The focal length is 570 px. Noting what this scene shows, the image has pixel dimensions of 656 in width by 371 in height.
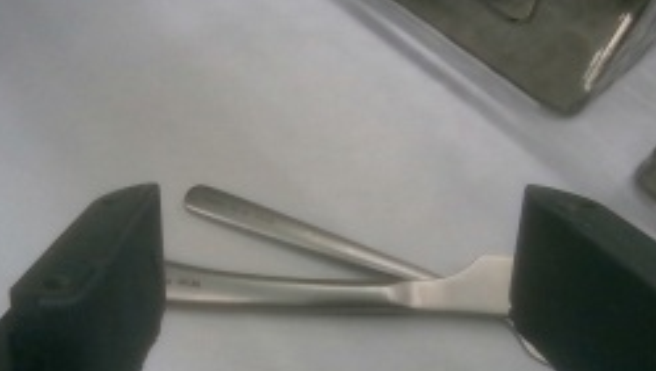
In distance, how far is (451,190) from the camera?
0.773 ft

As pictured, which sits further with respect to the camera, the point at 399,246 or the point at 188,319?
the point at 399,246

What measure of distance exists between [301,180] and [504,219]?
0.081 m

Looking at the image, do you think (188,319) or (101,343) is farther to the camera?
(188,319)

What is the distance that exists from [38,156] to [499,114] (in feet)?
0.658

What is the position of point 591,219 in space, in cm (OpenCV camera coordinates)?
(4.0, 0.5, 8.9)

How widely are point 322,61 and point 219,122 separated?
0.191 feet

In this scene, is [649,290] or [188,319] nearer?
[649,290]

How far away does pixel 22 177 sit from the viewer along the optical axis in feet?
0.755

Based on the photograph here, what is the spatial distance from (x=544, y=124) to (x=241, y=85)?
13.5cm

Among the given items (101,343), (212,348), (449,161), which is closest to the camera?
(101,343)

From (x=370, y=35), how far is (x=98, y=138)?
0.448 feet

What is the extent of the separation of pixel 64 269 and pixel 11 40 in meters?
0.250

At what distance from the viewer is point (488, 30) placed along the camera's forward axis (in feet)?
0.840

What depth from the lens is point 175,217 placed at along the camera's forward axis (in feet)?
0.733

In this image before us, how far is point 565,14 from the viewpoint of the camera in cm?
22.1

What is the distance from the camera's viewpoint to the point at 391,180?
23.7 centimetres

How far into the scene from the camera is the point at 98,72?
26.2cm

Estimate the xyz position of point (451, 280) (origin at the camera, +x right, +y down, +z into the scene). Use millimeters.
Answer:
(44, 34, 211)

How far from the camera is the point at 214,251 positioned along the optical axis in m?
0.216

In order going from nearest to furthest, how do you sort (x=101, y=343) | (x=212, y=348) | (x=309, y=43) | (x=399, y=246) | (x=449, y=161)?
1. (x=101, y=343)
2. (x=212, y=348)
3. (x=399, y=246)
4. (x=449, y=161)
5. (x=309, y=43)

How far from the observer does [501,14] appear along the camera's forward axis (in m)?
0.245

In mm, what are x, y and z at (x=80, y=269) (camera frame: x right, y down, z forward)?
(-31, 11, 70)
